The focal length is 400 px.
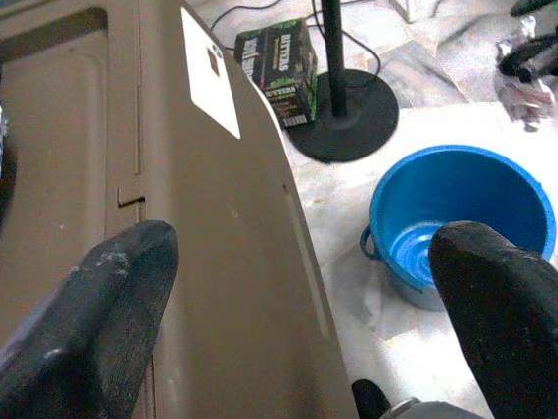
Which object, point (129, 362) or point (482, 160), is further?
point (482, 160)

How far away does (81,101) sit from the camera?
24.1cm

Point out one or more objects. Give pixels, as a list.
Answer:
- brown case [105, 178]

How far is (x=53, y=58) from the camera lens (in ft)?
0.86

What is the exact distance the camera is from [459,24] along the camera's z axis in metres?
1.09

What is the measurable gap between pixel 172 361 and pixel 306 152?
872 mm

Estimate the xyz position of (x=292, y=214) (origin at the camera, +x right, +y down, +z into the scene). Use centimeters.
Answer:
(1.0, 0.4, 33.2)

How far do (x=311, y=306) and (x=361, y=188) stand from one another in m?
0.68

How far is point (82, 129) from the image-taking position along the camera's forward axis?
0.23 m

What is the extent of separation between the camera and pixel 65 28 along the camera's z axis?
0.873 ft

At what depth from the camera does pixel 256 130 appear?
33.2 centimetres

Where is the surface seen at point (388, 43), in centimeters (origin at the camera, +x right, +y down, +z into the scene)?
(29.7, -45.3, 110.7)

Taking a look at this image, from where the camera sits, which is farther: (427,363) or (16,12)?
(427,363)

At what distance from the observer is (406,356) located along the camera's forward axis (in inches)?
30.26

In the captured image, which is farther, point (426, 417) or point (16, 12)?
point (426, 417)

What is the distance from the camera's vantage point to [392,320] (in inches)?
31.57

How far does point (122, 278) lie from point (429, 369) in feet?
2.63

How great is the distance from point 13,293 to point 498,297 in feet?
0.70
